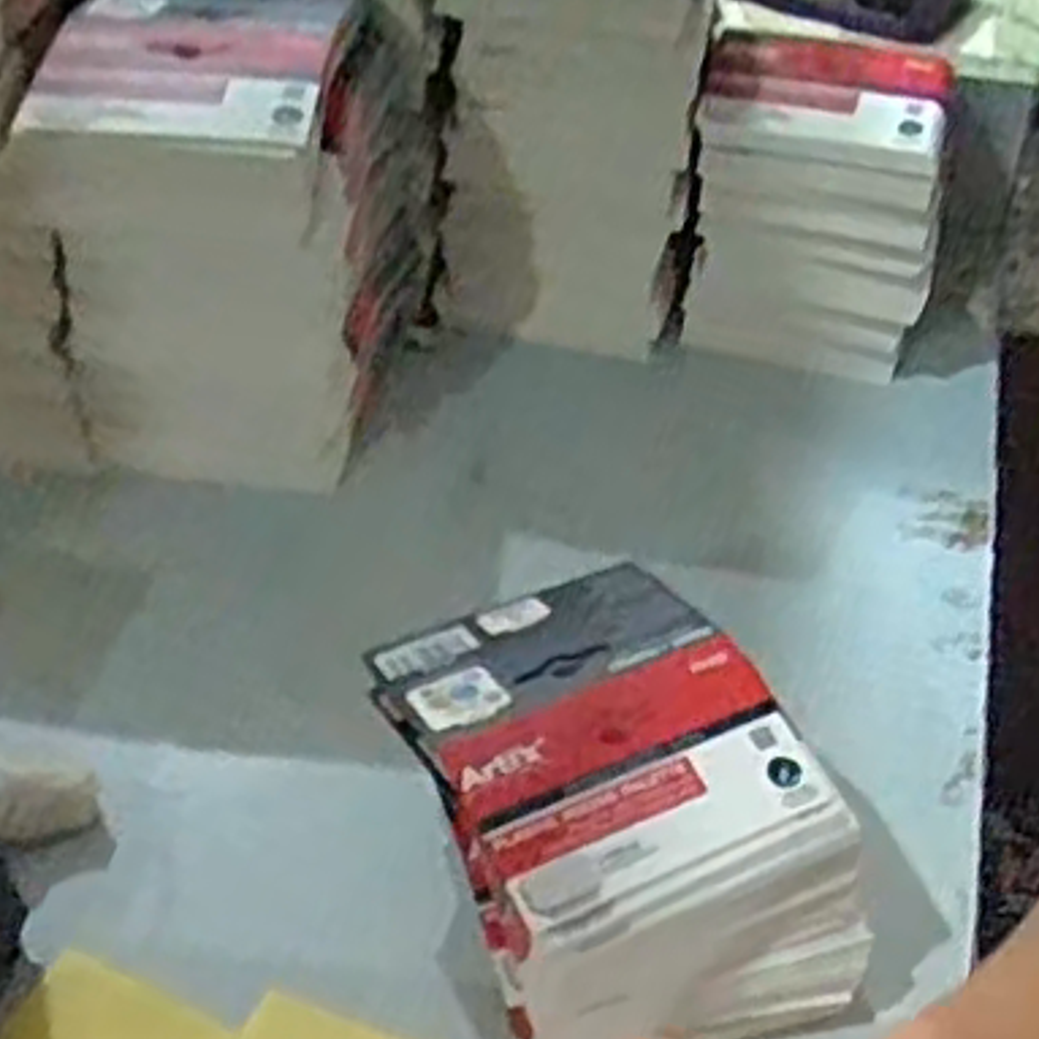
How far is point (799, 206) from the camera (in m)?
0.649
